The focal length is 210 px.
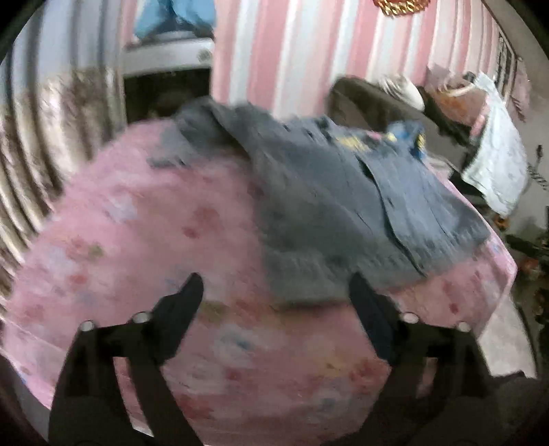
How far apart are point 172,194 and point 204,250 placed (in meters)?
0.117

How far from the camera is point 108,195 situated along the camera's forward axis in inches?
10.02

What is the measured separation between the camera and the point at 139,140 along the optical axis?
40.9 centimetres

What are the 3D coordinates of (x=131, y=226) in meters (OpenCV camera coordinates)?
(-0.177, 0.007, 0.221)

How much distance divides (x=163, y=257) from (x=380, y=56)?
4.692ft

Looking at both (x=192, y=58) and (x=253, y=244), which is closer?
(x=253, y=244)

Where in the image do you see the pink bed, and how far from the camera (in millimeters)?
[154,240], 213 millimeters

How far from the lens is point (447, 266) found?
23.7cm

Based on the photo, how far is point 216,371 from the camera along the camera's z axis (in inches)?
5.09

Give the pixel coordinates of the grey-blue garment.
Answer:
(326, 213)

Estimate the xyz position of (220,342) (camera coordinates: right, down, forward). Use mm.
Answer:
(-44, 99, 148)

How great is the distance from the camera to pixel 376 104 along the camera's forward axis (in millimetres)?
709

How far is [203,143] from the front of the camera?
15.55 inches

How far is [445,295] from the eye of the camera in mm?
202

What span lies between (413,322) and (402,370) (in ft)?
0.089

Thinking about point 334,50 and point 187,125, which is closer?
point 187,125

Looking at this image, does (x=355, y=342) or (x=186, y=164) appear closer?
(x=355, y=342)

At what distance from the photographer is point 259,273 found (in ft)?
0.674

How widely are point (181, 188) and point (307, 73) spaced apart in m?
1.015
